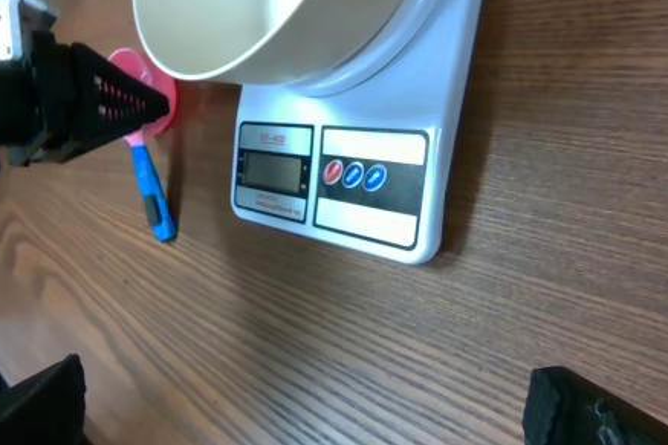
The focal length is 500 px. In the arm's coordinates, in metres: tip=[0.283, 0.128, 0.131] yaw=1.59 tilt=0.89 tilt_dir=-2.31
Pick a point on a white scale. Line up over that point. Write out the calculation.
White scale: at (343, 149)
Where the gripper would land: (550, 329)
Gap right in the image: about -0.091 m
Gap up in the image: about 0.086 m
Image right, in the arm's axes = (cos(yaw), sin(yaw)) = (cos(1.59), sin(1.59)) = (-0.019, 1.000)
Image up, in the arm's axes = (-sin(yaw), cos(yaw)) = (-1.000, -0.019)
Move = gap right * image right + gap up * image up = -0.091 * (-0.019, 1.000) + 0.086 * (-1.000, -0.019) = (-0.084, -0.093) m
New position = tip + move = (0.283, 0.128) + (-0.084, -0.093) = (0.199, 0.035) m
Distance to move = sqrt((-0.084)^2 + (-0.093)^2) = 0.125 m
Lined up already (within 0.02 m)? 0.125 >= 0.02, so no
